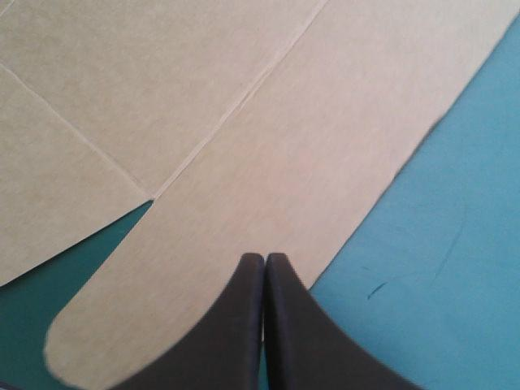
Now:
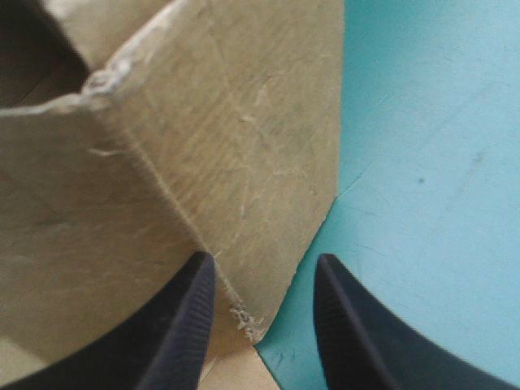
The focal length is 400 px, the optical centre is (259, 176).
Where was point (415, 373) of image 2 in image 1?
on the gripper
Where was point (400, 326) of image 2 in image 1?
on the gripper
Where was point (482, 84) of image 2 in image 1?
out of view
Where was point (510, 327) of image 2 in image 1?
out of view
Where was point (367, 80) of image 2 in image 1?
out of view
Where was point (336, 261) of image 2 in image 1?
on the gripper
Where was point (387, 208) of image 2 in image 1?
out of view
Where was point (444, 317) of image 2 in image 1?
out of view
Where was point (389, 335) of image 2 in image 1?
on the gripper
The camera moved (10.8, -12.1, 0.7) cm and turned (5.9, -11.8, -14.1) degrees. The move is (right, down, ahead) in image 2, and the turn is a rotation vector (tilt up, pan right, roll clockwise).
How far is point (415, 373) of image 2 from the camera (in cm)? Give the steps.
In image 1: it moves with the camera, so can't triangulate
Estimated depth ≈ 6.4 cm
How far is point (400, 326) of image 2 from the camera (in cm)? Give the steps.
In image 1: it moves with the camera, so can't triangulate
Estimated depth ≈ 8.2 cm
